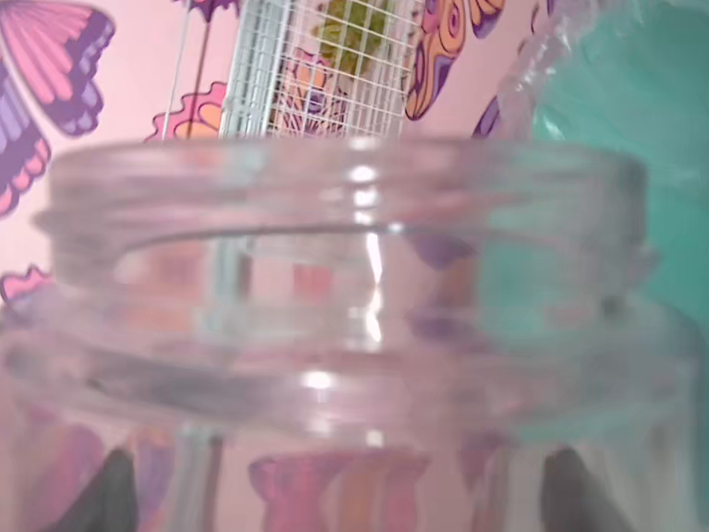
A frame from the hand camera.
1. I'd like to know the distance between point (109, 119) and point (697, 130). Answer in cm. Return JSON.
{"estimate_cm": 41.7}
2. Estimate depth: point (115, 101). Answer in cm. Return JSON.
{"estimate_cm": 39.9}
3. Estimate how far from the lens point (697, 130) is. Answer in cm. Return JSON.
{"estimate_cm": 29.2}
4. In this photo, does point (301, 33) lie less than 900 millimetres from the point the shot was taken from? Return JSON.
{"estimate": true}
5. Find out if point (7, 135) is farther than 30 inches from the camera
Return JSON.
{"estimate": false}
